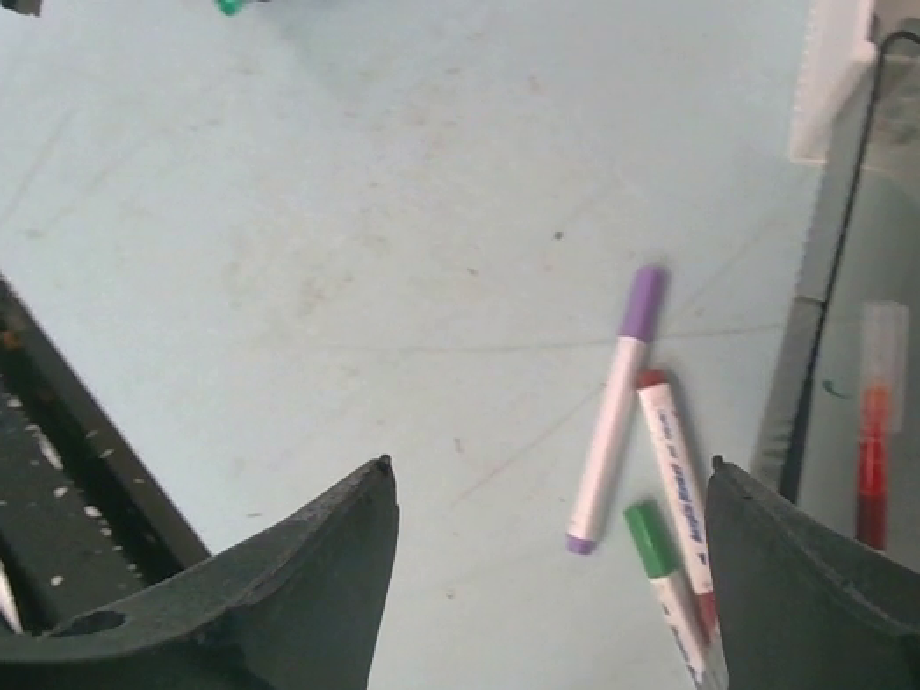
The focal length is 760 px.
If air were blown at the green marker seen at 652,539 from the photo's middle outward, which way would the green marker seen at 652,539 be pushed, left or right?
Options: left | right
right
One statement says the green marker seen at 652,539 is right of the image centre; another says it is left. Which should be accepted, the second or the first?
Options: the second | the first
the first
